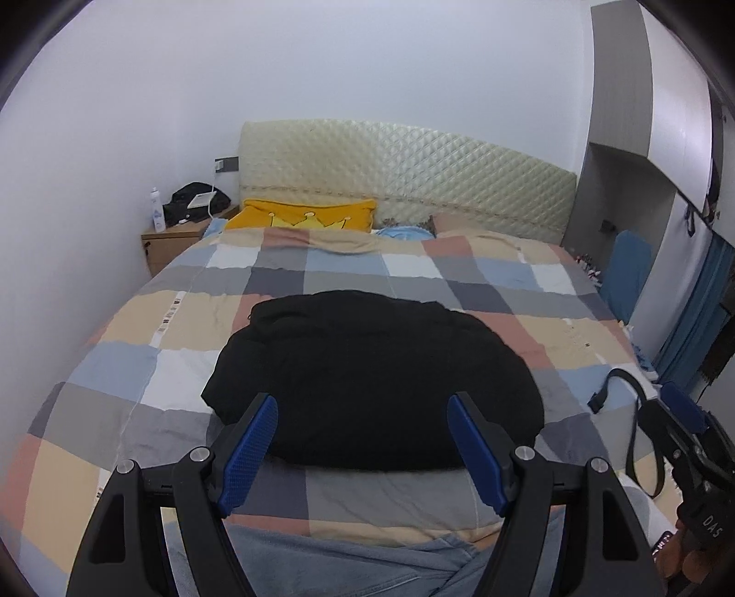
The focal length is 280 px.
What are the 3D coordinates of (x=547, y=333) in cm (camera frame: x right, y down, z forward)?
(55.2, 3.9, 71.9)

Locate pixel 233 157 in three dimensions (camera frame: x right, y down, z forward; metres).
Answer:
(-0.712, -0.887, 1.223)

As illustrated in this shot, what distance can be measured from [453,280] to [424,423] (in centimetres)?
64.8

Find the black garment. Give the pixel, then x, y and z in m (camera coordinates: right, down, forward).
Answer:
(375, 377), at (0.014, 0.074, 0.364)

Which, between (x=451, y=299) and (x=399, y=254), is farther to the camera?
(x=399, y=254)

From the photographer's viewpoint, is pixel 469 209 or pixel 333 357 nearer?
pixel 333 357

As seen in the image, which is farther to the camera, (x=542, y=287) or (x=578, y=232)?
(x=578, y=232)

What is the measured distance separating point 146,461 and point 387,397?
16.26 inches

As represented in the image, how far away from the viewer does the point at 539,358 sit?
0.624 m

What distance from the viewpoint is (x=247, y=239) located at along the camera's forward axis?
3.187 feet

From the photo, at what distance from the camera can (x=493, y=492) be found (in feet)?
0.210

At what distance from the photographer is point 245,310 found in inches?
26.39

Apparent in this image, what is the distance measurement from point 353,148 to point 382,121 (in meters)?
0.208

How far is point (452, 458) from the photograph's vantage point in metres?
0.355

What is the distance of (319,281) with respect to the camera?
82.1cm

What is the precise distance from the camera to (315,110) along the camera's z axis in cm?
106.8

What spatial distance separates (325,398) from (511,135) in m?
1.482

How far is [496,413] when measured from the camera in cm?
36.7
